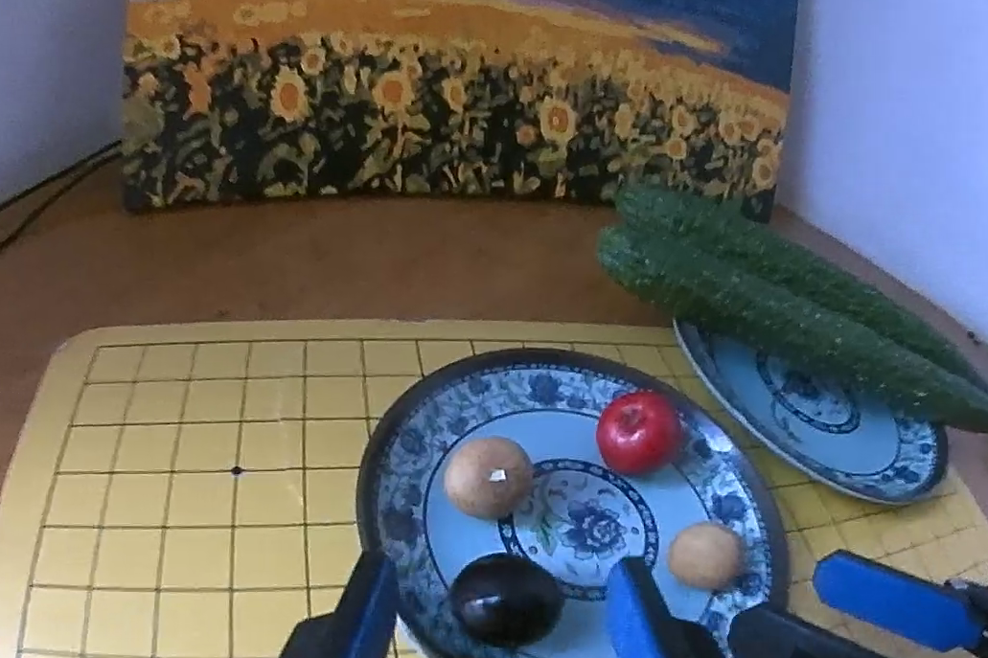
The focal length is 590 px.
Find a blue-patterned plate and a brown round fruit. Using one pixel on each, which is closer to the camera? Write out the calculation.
Blue-patterned plate: at (583, 518), depth ≈ 19.5 cm
Brown round fruit: at (487, 475), depth ≈ 17.2 cm
Depths: 17.2 < 19.5
Closer: brown round fruit
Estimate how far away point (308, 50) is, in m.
0.28
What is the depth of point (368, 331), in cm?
24.6
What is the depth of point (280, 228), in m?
0.30
